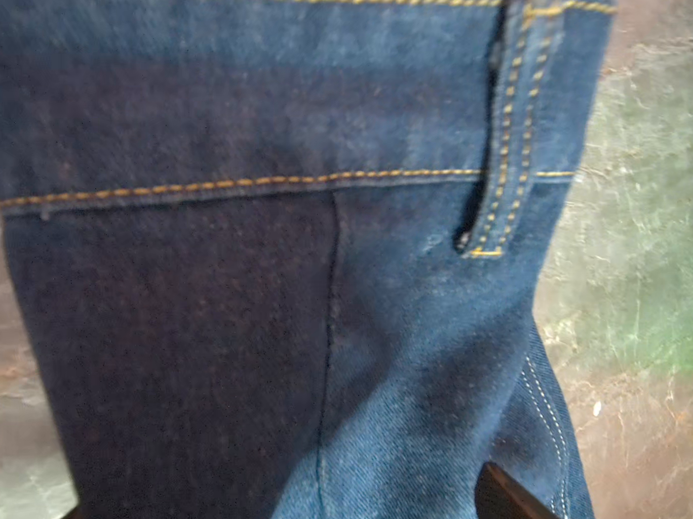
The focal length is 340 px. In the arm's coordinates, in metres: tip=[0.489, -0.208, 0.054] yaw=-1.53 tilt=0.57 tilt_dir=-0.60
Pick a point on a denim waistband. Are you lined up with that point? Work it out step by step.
Denim waistband: pixel (146, 96)
Where the gripper would land: (278, 447)
Gap right in the image: about -0.039 m
Gap up in the image: about 0.098 m
Image right, in the arm's axes = (cos(yaw), sin(yaw)) = (cos(-1.53), sin(-1.53)) = (0.041, -0.999)
Image up, in the arm's axes = (-sin(yaw), cos(yaw)) = (0.999, 0.041)
Move = gap right * image right + gap up * image up = -0.039 * (0.041, -0.999) + 0.098 * (0.999, 0.041) = (0.096, 0.043) m
Goal = tip + move = (0.489, -0.208) + (0.096, 0.043) = (0.585, -0.165) m
Distance to move = sqrt(0.096^2 + 0.043^2) = 0.105 m
Lined up (within 0.02 m)? 0.105 >= 0.02, so no
